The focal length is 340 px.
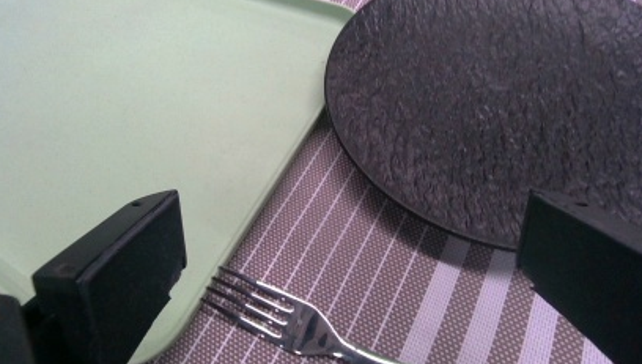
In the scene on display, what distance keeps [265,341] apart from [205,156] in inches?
4.58

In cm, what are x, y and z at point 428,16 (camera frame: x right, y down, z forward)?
(7.5, -11.5, 23.7)

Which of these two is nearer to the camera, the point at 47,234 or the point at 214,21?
the point at 47,234

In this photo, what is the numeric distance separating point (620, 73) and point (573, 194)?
0.306ft

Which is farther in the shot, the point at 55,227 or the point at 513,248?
the point at 55,227

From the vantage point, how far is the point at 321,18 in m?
0.265

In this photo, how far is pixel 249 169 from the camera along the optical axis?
21.0 cm

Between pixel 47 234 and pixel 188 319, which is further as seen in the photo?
pixel 47 234

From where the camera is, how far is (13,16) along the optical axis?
0.313 metres

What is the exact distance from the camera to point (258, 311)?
0.170 meters

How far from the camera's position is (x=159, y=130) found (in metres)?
0.230

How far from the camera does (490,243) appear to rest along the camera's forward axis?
6.13 inches

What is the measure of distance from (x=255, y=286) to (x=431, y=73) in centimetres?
16.7

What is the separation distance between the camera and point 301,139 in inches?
8.25

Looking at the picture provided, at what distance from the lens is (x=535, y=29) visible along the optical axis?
22.7cm

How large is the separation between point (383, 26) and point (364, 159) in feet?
0.356

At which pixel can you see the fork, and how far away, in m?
(299, 323), 0.166 m

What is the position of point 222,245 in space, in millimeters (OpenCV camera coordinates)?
(-54, 35, 188)
